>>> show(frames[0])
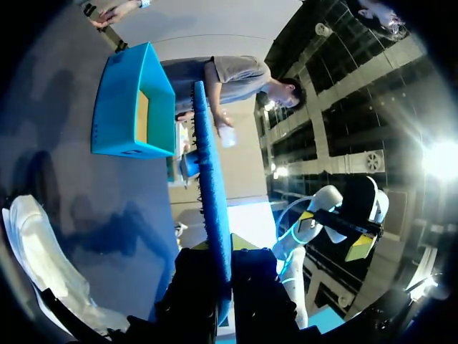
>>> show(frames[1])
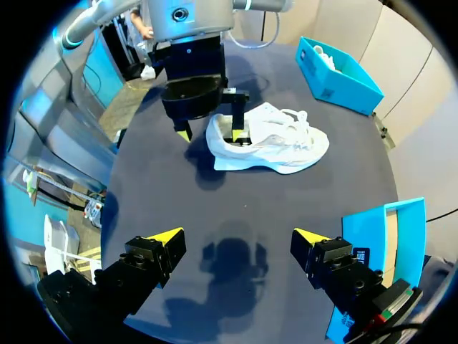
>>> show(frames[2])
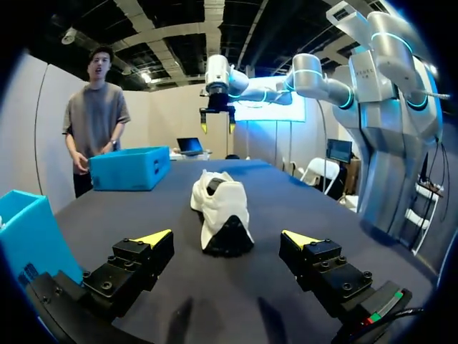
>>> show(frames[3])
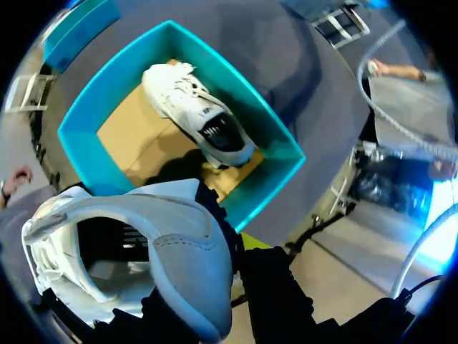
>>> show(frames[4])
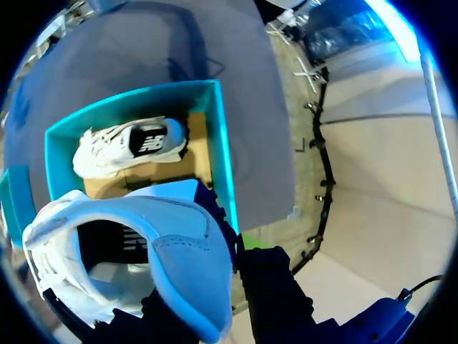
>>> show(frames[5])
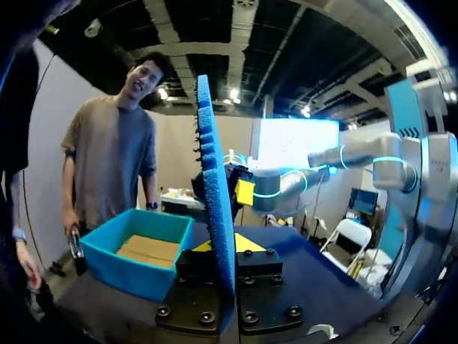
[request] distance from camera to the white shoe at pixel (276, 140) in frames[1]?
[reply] Maybe 0.25 m.
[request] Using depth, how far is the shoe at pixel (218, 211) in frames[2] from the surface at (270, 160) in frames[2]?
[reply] roughly 2.29 m
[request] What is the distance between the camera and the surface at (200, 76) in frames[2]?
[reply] It's about 4.47 m away.
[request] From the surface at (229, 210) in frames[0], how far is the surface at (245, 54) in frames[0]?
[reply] About 2.27 m.
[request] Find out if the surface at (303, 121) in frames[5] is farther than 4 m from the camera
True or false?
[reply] false
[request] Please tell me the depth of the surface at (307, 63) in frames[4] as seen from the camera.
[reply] Looks like 1.27 m.
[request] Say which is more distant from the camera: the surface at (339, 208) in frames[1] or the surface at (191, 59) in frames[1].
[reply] The surface at (339, 208) in frames[1].
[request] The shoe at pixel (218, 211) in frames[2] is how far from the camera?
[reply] Roughly 0.22 m.
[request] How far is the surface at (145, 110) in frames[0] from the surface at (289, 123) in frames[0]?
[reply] Roughly 5.26 m.
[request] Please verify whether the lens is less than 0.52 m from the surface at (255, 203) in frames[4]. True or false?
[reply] true
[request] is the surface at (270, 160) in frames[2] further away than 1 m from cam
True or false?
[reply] true
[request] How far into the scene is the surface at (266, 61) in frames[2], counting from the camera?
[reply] Roughly 3.60 m.
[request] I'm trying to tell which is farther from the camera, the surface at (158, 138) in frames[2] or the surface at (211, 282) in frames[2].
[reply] That's the surface at (158, 138) in frames[2].
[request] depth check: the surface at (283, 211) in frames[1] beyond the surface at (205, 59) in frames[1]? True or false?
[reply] true
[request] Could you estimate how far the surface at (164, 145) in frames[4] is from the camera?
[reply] Approximately 0.22 m.
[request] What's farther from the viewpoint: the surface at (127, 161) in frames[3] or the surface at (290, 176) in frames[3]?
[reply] The surface at (127, 161) in frames[3] is deeper.
